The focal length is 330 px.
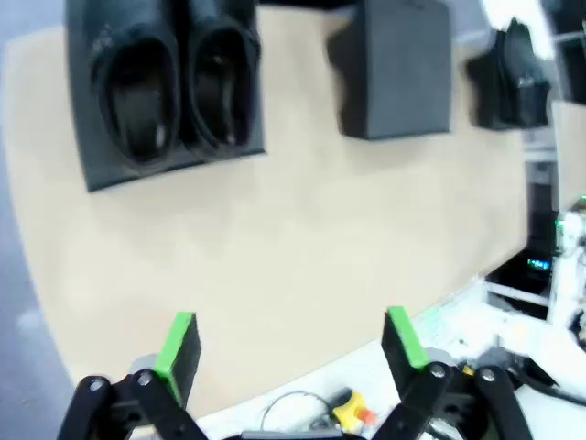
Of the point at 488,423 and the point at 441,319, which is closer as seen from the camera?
the point at 488,423

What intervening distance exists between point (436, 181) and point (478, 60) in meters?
0.31

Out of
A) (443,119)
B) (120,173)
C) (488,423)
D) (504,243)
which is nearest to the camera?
(488,423)

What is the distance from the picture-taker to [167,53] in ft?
0.72

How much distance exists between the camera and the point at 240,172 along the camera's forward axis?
1.446 feet

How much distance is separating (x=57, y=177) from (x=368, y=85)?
0.43 m

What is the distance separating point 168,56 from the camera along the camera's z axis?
223 millimetres

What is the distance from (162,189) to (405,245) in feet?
1.44

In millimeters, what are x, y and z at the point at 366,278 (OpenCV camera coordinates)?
(131, 93, 568)

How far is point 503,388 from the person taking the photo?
87 mm

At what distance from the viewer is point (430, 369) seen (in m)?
0.10

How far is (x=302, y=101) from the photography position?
0.47 m

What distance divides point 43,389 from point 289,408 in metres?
1.11

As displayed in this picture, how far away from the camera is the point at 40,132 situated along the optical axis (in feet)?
1.02

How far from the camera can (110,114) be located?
22.8 centimetres

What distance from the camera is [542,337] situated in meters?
0.68

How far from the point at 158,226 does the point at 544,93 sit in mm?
806

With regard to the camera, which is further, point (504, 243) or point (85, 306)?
point (504, 243)

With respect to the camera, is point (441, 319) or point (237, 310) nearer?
point (237, 310)

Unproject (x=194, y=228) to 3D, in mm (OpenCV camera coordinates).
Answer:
(-127, 5, 419)

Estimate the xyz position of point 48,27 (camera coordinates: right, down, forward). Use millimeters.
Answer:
(-879, -716, 805)

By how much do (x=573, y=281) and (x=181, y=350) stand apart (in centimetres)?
250.2

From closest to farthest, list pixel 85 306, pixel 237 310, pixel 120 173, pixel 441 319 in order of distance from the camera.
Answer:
pixel 120 173 < pixel 85 306 < pixel 237 310 < pixel 441 319
